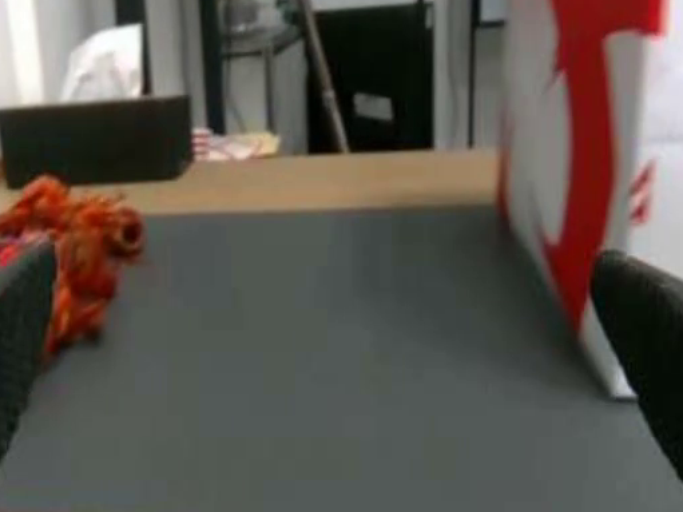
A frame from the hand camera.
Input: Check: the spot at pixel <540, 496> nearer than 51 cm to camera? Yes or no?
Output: yes
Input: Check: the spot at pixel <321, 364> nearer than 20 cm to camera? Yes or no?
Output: no
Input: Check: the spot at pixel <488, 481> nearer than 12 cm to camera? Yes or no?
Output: no
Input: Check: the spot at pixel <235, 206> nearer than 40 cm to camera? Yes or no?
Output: no
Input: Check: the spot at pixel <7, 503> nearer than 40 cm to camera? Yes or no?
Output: yes
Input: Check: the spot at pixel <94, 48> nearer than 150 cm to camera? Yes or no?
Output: yes
